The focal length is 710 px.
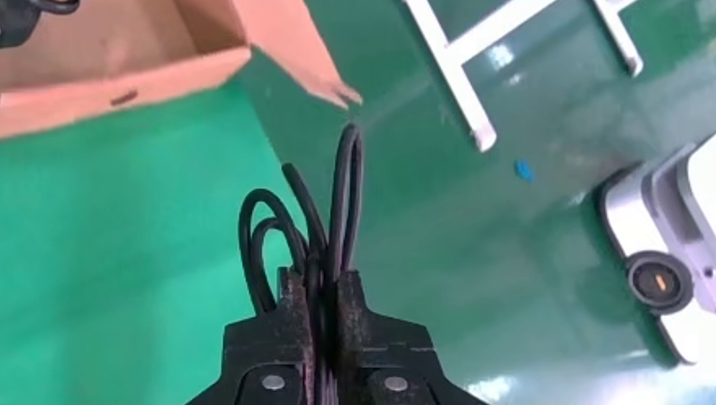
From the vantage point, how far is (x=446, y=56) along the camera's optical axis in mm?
1927

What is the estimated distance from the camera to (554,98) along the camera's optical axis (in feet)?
7.282

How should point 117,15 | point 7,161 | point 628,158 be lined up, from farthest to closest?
point 628,158
point 117,15
point 7,161

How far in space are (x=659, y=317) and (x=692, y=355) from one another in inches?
5.30

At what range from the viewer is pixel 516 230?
1.876 m

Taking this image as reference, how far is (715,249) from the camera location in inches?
76.86

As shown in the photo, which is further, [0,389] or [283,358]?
[0,389]

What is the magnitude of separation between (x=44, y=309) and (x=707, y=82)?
3.053m

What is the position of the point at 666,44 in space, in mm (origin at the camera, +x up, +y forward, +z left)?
(573, 2859, -1129)

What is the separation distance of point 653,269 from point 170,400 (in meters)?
1.890

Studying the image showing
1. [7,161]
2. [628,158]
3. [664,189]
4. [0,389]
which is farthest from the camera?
[628,158]

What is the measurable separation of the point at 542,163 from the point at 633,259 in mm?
365

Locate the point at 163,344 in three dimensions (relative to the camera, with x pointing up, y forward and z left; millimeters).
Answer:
(-84, 406, 116)

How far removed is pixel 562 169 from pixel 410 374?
2.074m

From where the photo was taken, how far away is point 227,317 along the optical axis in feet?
1.439

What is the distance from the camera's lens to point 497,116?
2.006 metres

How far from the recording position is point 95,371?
37.3cm

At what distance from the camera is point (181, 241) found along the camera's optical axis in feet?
1.442

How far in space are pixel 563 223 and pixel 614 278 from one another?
0.743 feet

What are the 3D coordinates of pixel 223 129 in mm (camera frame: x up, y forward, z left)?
(50, 494, 94)

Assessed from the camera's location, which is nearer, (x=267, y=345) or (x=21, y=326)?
(x=267, y=345)

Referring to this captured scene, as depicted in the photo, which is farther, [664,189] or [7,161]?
[664,189]

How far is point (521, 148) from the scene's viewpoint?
2.022 meters
